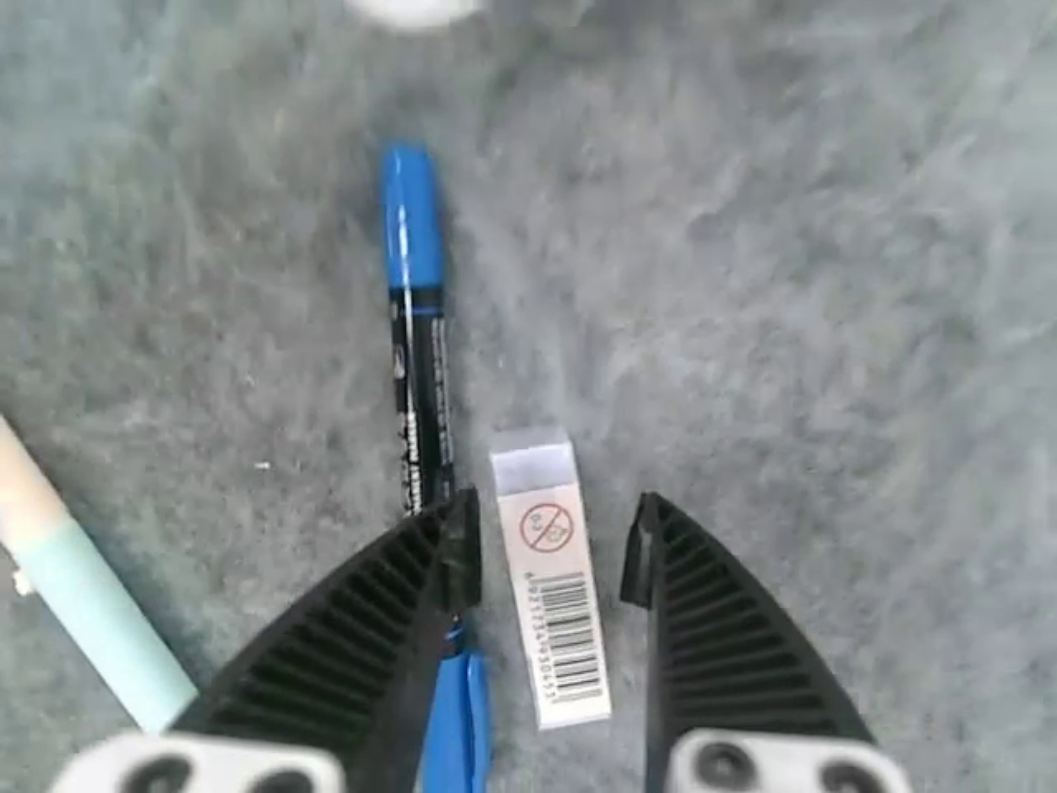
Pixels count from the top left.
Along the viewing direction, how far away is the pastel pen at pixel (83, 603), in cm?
15 centimeters
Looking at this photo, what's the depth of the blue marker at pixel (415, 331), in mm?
141 millimeters
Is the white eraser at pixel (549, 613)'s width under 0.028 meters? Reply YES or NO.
YES
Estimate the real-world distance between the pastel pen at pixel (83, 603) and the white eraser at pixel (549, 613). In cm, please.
9 centimeters
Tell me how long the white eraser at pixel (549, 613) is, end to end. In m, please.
0.06 meters
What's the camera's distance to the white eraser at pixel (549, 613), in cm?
16 centimeters
